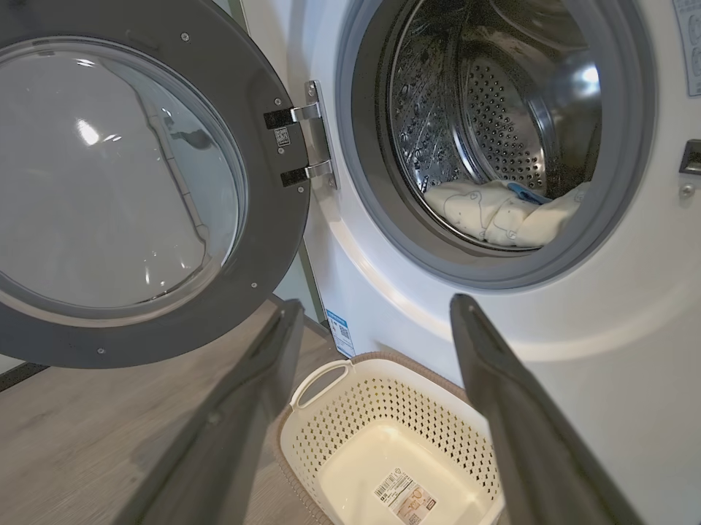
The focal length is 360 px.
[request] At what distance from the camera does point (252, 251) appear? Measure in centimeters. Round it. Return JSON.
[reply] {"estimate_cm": 48}
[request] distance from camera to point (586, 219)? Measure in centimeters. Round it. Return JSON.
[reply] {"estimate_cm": 27}
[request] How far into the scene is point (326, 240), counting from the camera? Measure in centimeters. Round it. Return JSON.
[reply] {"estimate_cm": 57}
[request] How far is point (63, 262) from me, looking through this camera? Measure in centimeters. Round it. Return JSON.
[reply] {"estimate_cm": 41}
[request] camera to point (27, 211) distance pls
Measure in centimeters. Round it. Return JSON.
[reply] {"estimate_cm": 38}
